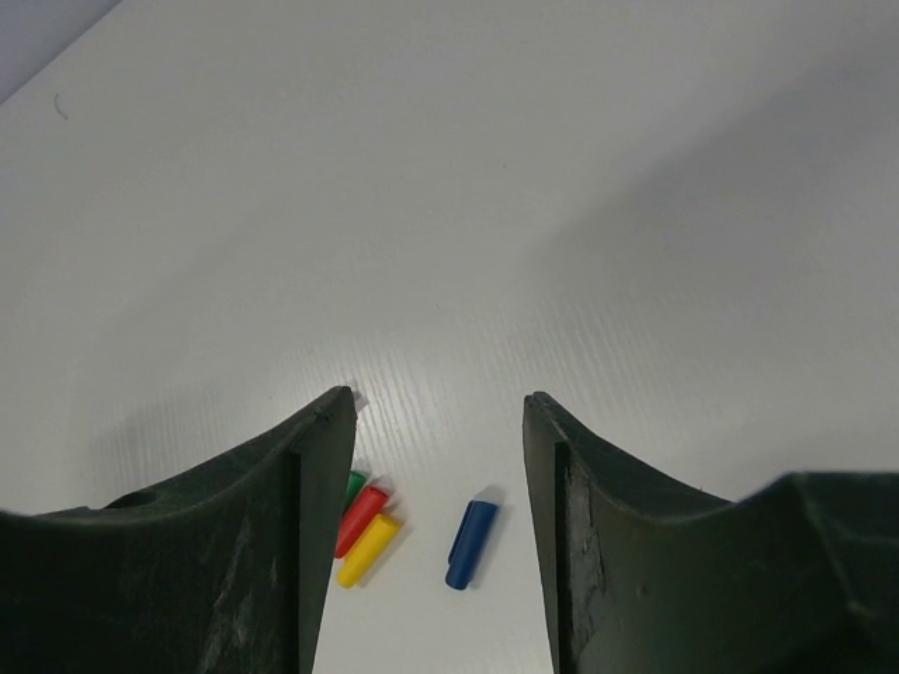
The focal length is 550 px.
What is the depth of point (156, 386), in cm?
36.1
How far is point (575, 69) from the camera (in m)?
0.279
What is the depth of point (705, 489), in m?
0.223
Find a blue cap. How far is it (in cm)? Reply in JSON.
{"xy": [471, 542], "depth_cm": 24.9}
